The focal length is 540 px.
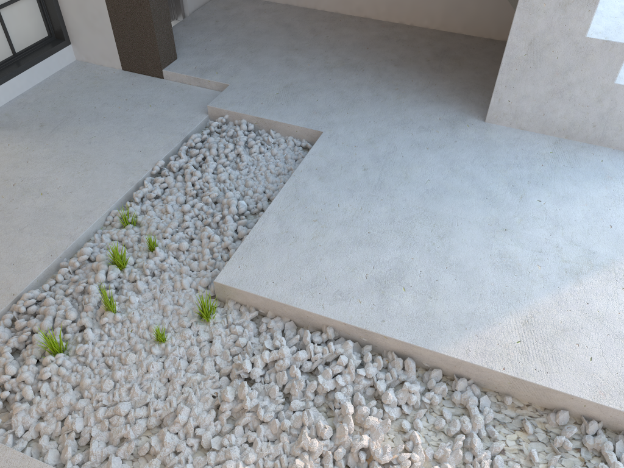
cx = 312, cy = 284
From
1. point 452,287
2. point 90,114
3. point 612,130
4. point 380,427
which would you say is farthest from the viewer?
point 90,114

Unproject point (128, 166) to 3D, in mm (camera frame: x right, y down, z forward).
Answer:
(-929, -603, 2729)

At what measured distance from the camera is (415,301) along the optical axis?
2.05m

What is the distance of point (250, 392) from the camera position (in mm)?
1864

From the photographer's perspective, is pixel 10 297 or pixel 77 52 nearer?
pixel 10 297

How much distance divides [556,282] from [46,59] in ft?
10.4

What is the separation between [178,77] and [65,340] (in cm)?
200

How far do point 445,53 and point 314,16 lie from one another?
105 cm

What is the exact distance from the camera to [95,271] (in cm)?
224

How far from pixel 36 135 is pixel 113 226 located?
0.91 meters

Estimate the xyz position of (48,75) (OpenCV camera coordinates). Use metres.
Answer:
(-1.65, -1.31, 3.37)

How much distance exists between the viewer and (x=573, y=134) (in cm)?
283

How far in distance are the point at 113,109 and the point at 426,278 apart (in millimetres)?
2125

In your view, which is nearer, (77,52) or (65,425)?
(65,425)

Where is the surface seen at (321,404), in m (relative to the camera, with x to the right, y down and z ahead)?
(0.03, 0.41, 1.85)

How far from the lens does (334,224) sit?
2.35 meters

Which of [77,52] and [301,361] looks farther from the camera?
[77,52]

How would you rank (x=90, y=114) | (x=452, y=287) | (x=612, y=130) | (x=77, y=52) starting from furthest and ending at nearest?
(x=77, y=52) > (x=90, y=114) > (x=612, y=130) > (x=452, y=287)

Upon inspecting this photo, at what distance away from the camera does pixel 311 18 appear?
3928mm

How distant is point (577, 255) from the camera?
7.35 feet

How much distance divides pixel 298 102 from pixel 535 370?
201 cm

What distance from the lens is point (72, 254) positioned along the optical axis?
2.35 metres

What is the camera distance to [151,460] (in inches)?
66.6
